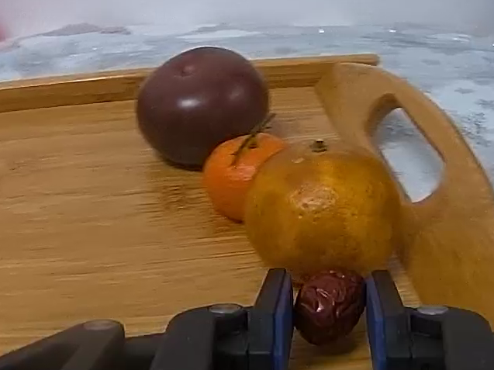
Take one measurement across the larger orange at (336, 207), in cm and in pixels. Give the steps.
Actual span: about 5.1 cm
Edges: (244, 209), (401, 207)
Apparent span = sqrt((401 - 244)^2 + (209 - 207)^2) = 157 px
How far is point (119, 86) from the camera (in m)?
0.335
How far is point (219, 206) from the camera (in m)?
0.224
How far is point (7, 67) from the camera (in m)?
0.427
